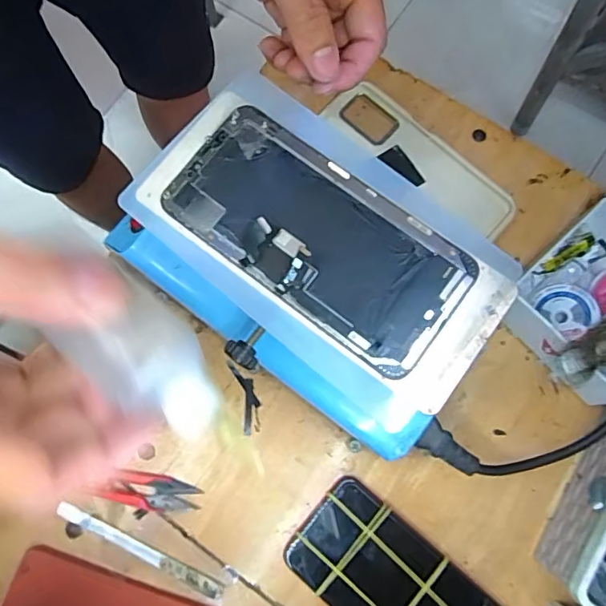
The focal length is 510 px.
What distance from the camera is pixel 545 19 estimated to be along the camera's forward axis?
52.38 inches

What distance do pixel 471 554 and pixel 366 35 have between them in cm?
33.4

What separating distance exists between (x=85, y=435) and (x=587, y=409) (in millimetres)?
337

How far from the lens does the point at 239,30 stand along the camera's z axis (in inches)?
50.17

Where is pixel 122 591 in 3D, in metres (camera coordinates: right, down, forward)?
(-0.122, 0.195, 0.344)

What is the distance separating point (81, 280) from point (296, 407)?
0.795ft

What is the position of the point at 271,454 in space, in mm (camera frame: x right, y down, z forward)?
(-23, 110, 368)

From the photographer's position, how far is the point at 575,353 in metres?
0.316

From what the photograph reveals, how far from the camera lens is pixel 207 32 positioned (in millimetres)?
717

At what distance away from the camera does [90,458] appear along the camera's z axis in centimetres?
16.5

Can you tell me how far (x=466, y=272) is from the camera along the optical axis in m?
0.252

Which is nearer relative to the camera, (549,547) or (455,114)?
(549,547)

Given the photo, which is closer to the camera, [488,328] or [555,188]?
[488,328]

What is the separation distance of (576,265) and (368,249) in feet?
0.693

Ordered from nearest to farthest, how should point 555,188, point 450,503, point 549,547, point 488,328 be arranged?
point 488,328
point 549,547
point 450,503
point 555,188

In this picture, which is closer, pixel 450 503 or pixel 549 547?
pixel 549 547

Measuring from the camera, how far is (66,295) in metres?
0.158

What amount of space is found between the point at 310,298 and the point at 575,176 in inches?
11.33

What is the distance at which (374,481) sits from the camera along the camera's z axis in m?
0.360

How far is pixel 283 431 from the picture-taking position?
37.2 cm

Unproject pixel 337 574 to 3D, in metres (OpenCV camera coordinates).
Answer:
(0.023, 0.179, 0.337)

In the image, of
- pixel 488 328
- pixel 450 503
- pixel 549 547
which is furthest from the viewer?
pixel 450 503

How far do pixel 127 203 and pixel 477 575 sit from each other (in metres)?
0.324
